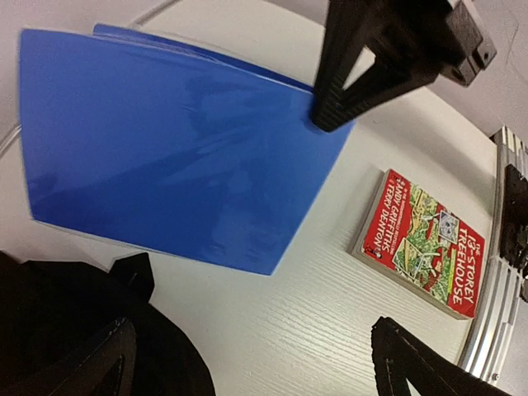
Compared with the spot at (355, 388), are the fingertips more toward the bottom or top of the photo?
top
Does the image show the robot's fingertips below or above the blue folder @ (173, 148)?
below
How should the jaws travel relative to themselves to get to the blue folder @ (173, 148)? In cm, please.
5.1 to the left, 4.1 up and 9.6 forward
